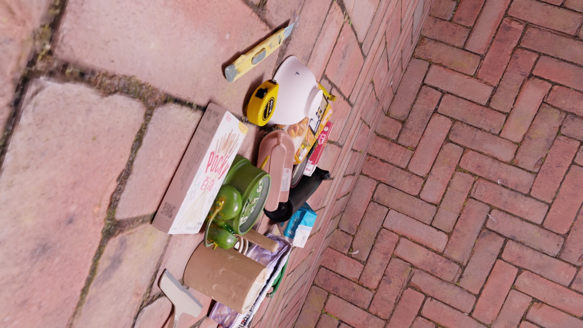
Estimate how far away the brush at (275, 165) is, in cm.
70.1
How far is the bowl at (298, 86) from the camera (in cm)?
67.8
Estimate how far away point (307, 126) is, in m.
0.76
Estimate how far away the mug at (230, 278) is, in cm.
65.4
